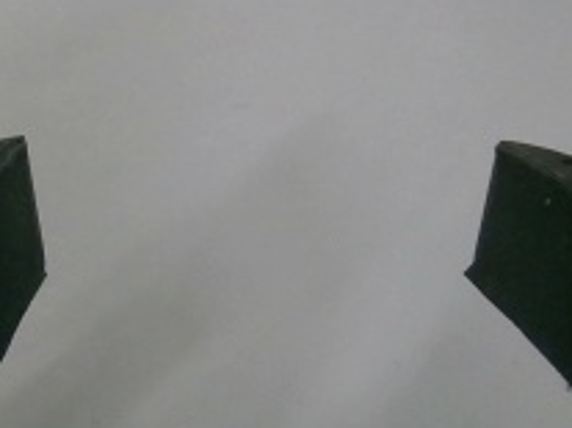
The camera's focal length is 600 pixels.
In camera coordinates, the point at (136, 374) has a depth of 13.8 centimetres.
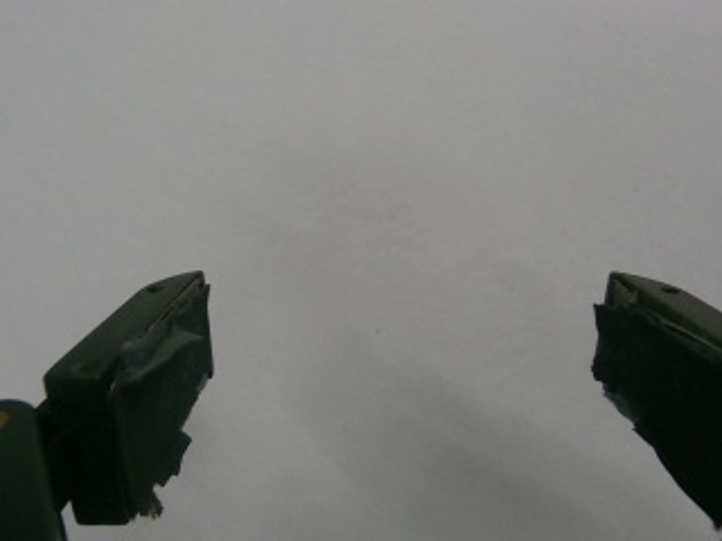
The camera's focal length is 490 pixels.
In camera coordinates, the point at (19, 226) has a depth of 15.4 centimetres.
